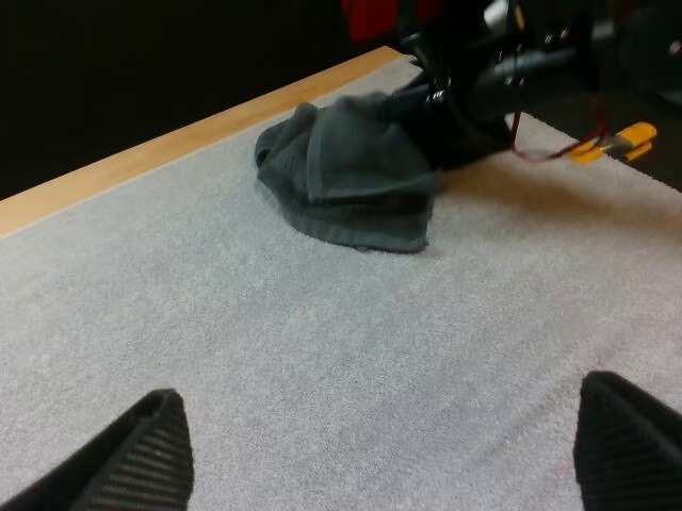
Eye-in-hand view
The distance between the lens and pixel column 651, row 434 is 0.078 metres.
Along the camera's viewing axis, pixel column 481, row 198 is 0.647 metres out.
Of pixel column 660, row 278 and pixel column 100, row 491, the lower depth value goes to pixel column 100, row 491.
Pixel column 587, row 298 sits 0.553 metres from the camera.
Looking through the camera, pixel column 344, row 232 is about 0.591 metres away.
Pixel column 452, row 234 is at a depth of 0.606 metres.
